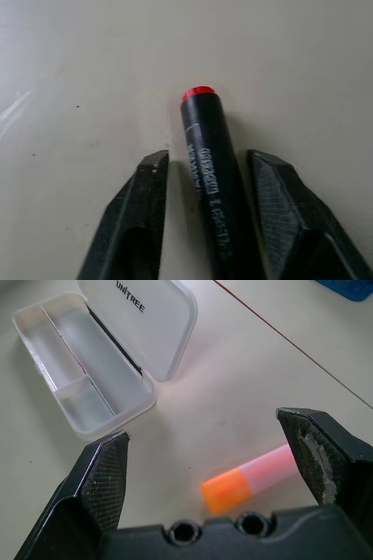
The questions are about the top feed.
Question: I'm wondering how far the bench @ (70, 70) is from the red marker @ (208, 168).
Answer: 9.7 cm

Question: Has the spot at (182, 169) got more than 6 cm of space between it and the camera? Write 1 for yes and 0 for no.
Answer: 1

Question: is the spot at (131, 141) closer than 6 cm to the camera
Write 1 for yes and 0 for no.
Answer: 0

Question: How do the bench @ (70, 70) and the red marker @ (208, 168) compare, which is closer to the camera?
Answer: the red marker

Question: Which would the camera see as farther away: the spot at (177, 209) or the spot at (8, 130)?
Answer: the spot at (8, 130)

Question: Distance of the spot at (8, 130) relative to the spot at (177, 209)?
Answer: 9.6 cm

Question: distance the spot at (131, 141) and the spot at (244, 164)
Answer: 5.3 cm

